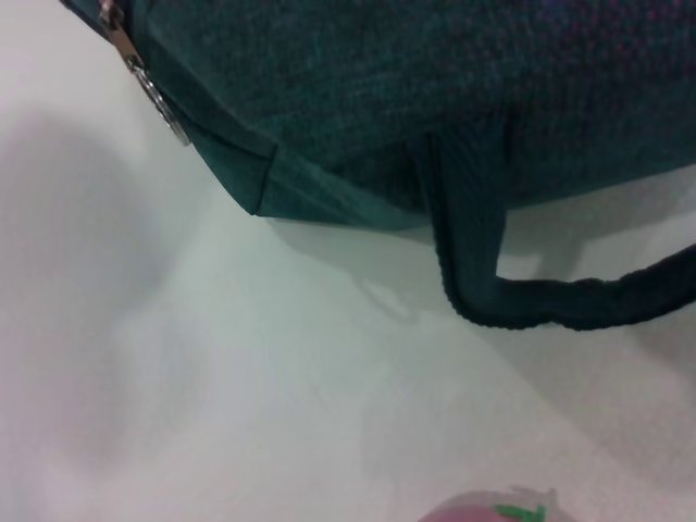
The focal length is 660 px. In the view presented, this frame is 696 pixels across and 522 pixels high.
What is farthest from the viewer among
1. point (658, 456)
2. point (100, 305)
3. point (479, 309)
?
point (100, 305)

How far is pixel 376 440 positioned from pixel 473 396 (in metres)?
0.038

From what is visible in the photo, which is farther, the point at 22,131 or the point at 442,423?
the point at 22,131

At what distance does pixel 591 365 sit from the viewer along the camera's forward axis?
0.227 m

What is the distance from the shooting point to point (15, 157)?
1.051 ft

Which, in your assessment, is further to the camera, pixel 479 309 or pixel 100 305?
pixel 100 305

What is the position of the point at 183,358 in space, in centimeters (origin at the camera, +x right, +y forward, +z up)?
(-7.0, 26.7, -3.9)

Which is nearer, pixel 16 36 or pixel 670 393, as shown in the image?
pixel 670 393

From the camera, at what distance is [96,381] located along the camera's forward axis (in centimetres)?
27.5

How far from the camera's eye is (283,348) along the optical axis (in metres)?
0.256

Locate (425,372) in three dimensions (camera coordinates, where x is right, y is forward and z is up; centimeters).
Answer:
(2.6, 23.9, -4.0)

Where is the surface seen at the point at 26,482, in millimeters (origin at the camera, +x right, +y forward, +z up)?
(-133, 269, -89)

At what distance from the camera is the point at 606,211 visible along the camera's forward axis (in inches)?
9.43

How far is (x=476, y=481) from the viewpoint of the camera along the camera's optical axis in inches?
8.84

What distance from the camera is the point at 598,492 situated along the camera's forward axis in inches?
8.46

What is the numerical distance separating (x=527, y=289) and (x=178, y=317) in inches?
6.05

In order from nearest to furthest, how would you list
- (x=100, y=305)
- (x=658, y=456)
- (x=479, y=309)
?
(x=479, y=309), (x=658, y=456), (x=100, y=305)

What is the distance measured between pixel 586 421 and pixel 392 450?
0.067m

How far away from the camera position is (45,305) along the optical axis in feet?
0.958

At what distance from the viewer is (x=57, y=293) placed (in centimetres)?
29.2

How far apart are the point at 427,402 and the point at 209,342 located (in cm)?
9.2

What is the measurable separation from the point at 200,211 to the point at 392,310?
96 mm

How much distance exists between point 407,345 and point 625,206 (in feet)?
0.306
